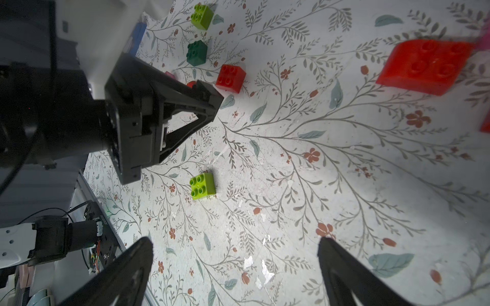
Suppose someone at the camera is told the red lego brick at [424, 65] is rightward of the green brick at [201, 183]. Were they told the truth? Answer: yes
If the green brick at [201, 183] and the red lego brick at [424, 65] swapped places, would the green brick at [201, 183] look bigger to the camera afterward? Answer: yes
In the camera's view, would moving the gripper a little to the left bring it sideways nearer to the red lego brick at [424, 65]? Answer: no
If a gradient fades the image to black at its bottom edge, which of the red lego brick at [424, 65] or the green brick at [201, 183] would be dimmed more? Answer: the green brick
